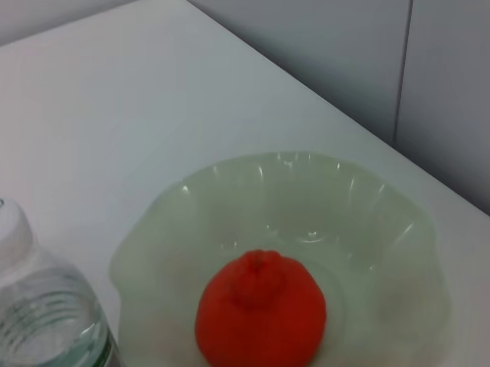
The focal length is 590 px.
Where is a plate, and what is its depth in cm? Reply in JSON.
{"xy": [390, 224], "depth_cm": 43.3}
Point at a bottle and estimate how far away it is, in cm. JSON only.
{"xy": [38, 322], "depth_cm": 28.3}
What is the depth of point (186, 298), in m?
0.403
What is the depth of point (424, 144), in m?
0.542
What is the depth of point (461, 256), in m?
0.454
